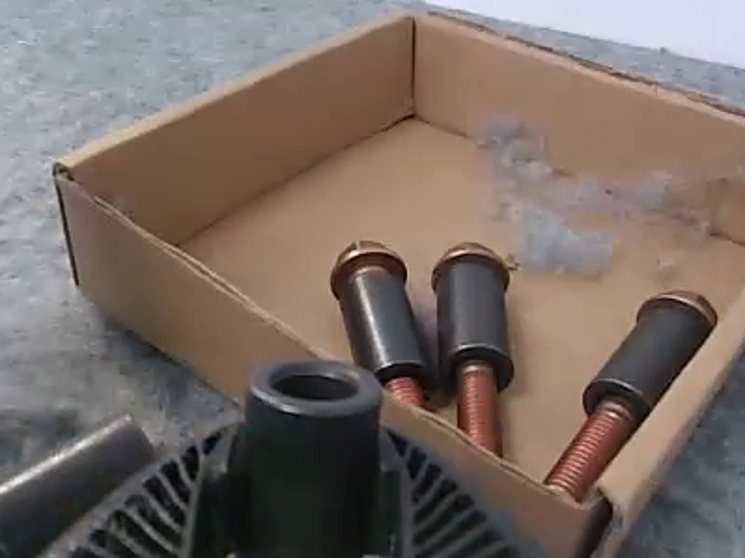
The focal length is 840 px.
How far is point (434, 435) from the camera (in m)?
0.163
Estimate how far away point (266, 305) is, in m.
0.236
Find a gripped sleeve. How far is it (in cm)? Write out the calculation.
Pixel: (303, 532)
Opposite edges: (227, 501), (380, 499)
Apparent size = sqrt((380 - 227)^2 + (501 - 499)^2) = 153 px
True size: about 2.0 cm
Distance = focal length * true size / apparent size = 840 * 2.0 / 153 = 11.0 cm
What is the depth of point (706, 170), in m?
0.264
